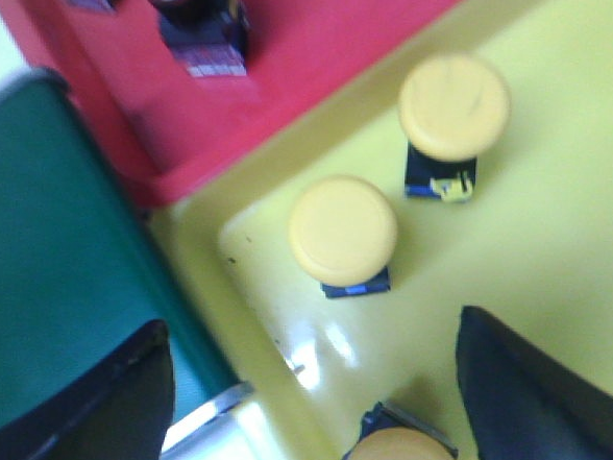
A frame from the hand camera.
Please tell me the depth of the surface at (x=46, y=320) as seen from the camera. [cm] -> Approx. 19.6 centimeters
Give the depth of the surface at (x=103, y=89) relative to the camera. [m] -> Approx. 0.282 meters
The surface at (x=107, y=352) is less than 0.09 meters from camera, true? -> No
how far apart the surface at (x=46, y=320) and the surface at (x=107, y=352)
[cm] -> Approx. 2.8 centimeters
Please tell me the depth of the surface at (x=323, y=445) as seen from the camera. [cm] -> Approx. 23.2 centimeters
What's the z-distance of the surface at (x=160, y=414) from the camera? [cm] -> Approx. 10.6 centimeters
